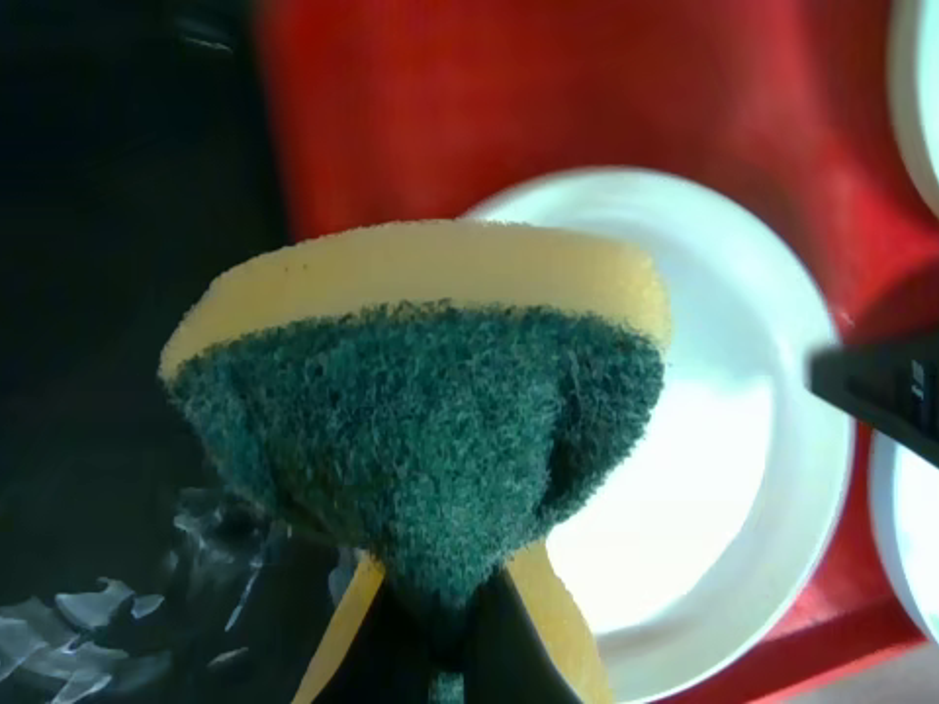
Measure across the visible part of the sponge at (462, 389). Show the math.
Physical span ≈ 4.3 cm
Endpoints: (284, 251), (591, 490)
Apparent span = √((591 - 284)² + (490 - 251)²) = 389 px
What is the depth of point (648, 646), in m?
0.252
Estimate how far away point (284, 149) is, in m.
0.202
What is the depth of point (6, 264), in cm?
18.5
